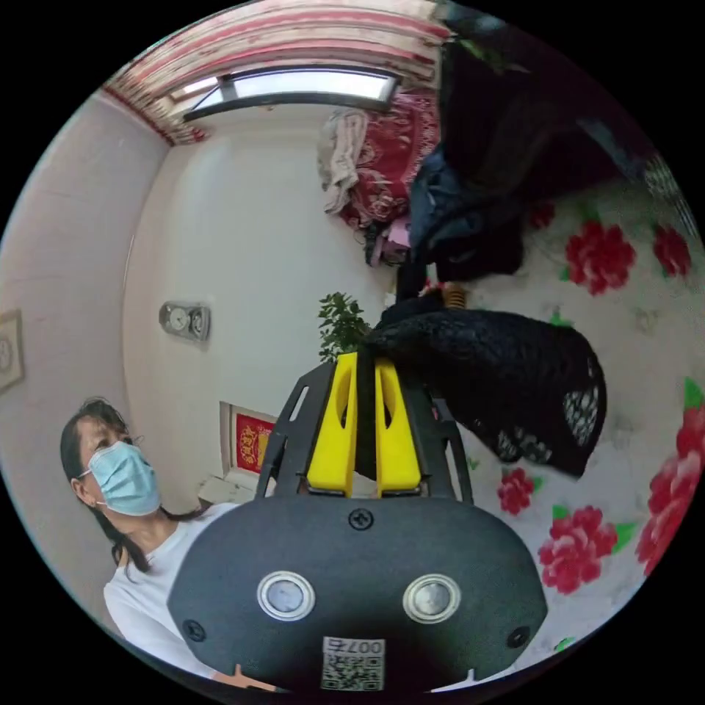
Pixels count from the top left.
- Estimate, in the real 3D scene, the distance from the spot at pixel (247,208) to the spot at pixel (299,316).
Options: 1.6m | 3.9m | 1.1m | 2.5m
- 1.1m
- Taking 3m as the threshold, is the spot at pixel (271,396) beyond it from the camera?
Options: Yes | No
- No
- What depth would a depth sensor at the camera report for the spot at pixel (291,334)?
Options: 3.3m | 6.8m | 1.6m | 13.9m
- 1.6m
- Now find how far the spot at pixel (488,228) is from the spot at pixel (271,396).
Options: 1.1m | 1.8m
- 1.8m
- More than 4m between the camera and the spot at pixel (299,316)?
Options: Yes | No
- No
- Could you tell me how far apart the spot at pixel (277,327) and the spot at pixel (316,201) really are?
Options: 1.1m | 2.2m | 4.5m
- 1.1m
